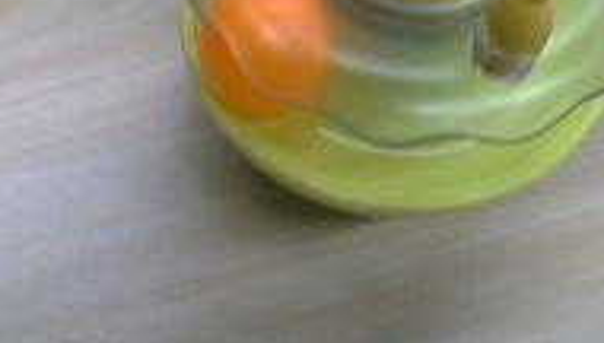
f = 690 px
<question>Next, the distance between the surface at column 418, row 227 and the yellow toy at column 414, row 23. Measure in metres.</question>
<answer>Estimated: 0.065 m.</answer>
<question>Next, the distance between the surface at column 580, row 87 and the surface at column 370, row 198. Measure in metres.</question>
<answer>Estimated: 0.039 m.</answer>
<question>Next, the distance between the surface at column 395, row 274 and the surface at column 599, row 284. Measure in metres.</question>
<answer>Estimated: 0.050 m.</answer>
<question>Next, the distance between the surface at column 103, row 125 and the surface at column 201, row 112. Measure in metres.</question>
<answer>Estimated: 0.025 m.</answer>
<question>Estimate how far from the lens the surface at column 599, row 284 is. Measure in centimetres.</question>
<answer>Roughly 17.4 cm.</answer>
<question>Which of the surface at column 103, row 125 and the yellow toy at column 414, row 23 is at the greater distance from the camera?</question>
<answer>The surface at column 103, row 125, I'd say.</answer>
